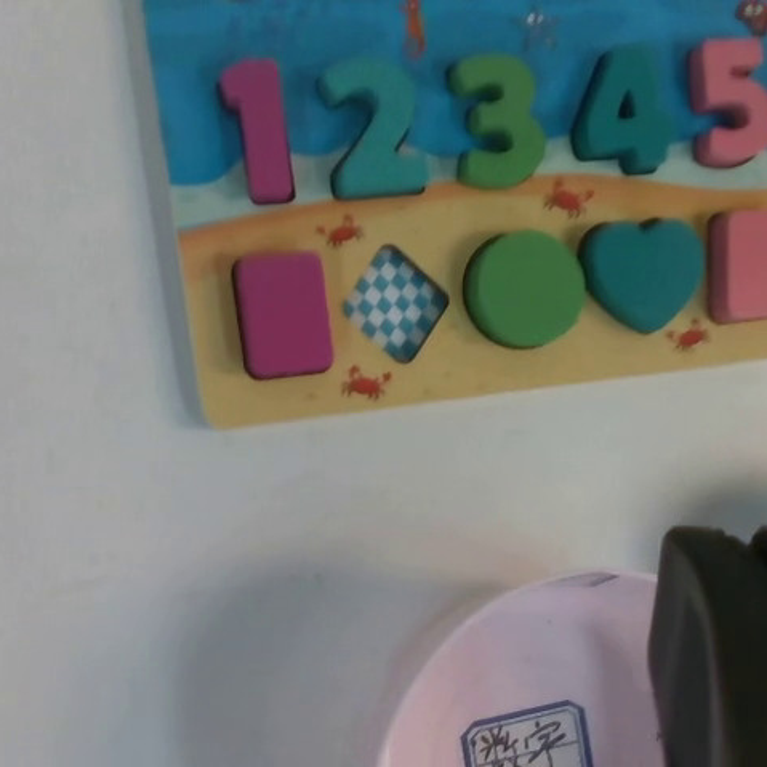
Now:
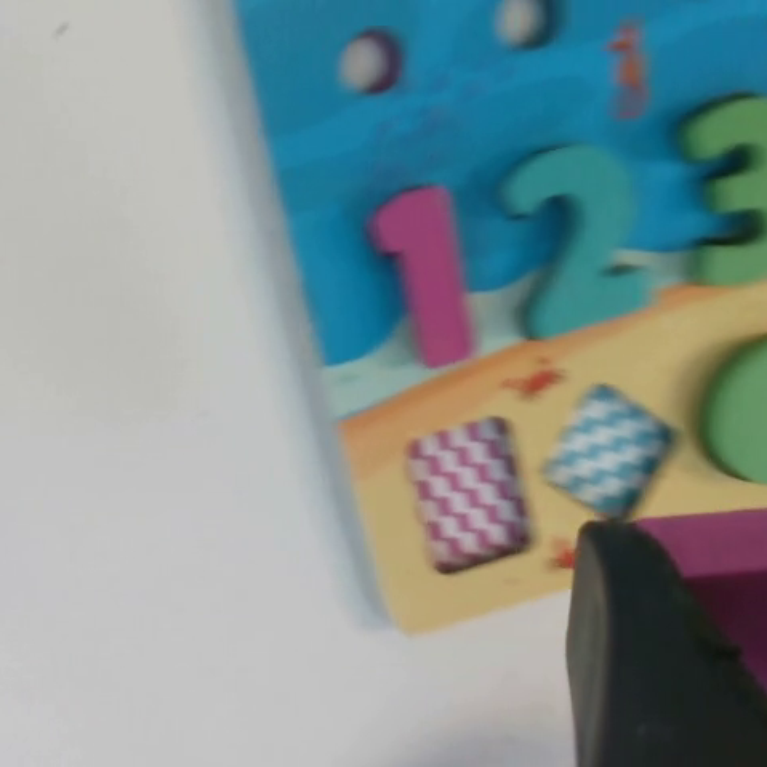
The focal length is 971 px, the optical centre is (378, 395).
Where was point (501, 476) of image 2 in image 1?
[308, 304]
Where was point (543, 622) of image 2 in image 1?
[329, 445]
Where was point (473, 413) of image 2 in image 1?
[289, 248]
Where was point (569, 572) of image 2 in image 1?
[360, 397]
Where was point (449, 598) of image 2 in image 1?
[256, 401]
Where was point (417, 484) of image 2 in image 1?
[238, 298]
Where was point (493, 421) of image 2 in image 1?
[305, 258]
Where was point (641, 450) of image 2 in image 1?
[419, 310]
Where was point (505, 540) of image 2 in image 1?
[308, 360]
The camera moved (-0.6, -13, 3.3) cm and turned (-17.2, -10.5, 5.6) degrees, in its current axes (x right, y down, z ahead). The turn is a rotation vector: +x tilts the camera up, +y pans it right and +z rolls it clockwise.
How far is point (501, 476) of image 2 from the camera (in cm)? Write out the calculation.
Same point in image 1: (308, 304)
Lens distortion: small
Without the rotation = (308, 304) rotated by (17.2, 10.5, -5.6) degrees = (465, -10)
Parallax in y = -10 - 476 = -486 px
Pixels from centre = -10 - 395 = -405 px
Depth = (focal length * move down - pixels from centre * move ahead) / parallax = (971 * (-13) - (-405) * 3.3) / (-486) = (-12623 - (-1336.5)) / (-486) = -11286.5 / (-486) = 23.2 cm
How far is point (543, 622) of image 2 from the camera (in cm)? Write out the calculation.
Same point in image 1: (329, 445)
Lens distortion: small
Without the rotation = (329, 445) rotated by (17.2, 10.5, -5.6) degrees = (501, 143)
Parallax in y = 143 - 622 = -479 px
Pixels from centre = 143 - 395 = -252 px
Depth = (focal length * move down - pixels from centre * move ahead) / parallax = (971 * (-13) - (-252) * 3.3) / (-479) = (-12623 - (-831.6)) / (-479) = -11791.4 / (-479) = 24.6 cm
